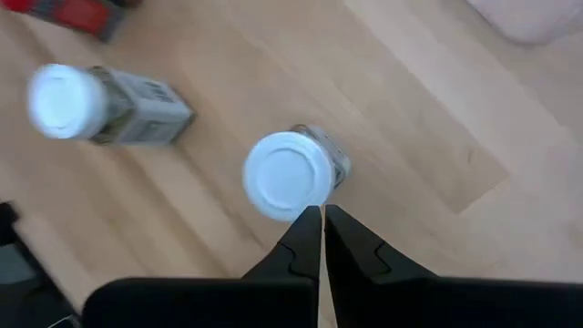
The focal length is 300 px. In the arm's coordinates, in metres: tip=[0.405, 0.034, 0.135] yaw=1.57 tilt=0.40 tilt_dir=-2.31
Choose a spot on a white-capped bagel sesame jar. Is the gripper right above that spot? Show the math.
White-capped bagel sesame jar: pixel (291, 175)
Going straight down, the gripper lands at: (357, 173)
Gap right in the image: about -0.023 m
Gap up in the image: about 0.010 m
Image right, in the arm's axes = (cos(yaw), sin(yaw)) = (cos(1.57), sin(1.57)) = (0.001, 1.000)
Image up, in the arm's axes = (-sin(yaw), cos(yaw)) = (-1.000, 0.001)
Move = gap right * image right + gap up * image up = -0.023 * (0.001, 1.000) + 0.010 * (-1.000, 0.001) = (-0.010, -0.023) m
Goal = tip + move = (0.405, 0.034) + (-0.010, -0.023) = (0.395, 0.011) m
Length of the move = sqrt((-0.010)^2 + (-0.023)^2) = 0.025 m
Lined up (within 0.02 m)? 0.025 >= 0.02, so no
